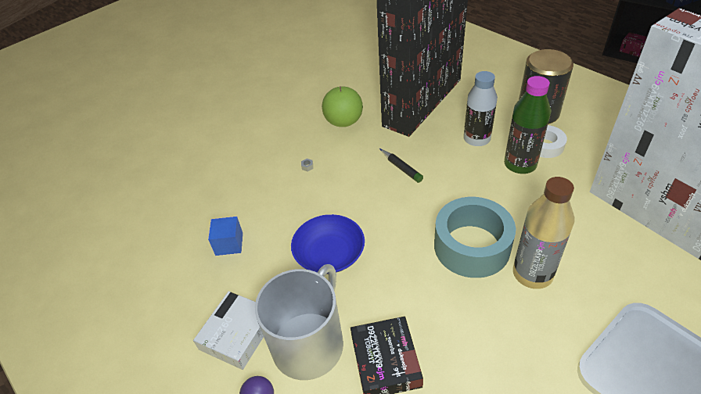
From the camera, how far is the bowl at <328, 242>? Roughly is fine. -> 77 centimetres
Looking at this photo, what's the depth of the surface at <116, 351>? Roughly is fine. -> 68 centimetres
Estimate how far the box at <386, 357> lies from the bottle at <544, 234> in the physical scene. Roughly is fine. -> 24 centimetres
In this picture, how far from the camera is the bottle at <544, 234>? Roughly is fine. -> 62 centimetres
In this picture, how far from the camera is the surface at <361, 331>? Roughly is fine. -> 64 centimetres
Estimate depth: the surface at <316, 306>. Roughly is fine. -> 67 centimetres
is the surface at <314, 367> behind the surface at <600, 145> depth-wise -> No
